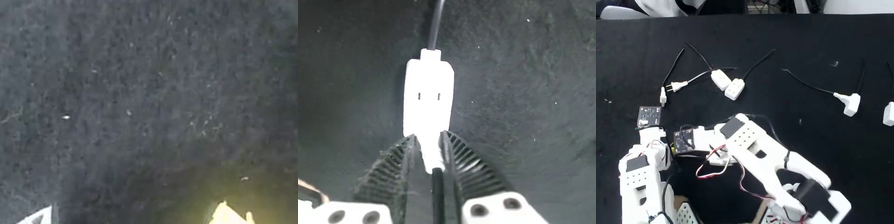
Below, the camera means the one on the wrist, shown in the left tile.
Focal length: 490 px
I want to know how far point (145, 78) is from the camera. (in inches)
4.9 in
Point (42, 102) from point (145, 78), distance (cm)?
2.7 cm
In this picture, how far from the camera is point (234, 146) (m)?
0.124 m
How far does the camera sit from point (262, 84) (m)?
0.124 m
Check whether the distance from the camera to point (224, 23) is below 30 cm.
yes
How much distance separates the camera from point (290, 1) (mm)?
125 mm
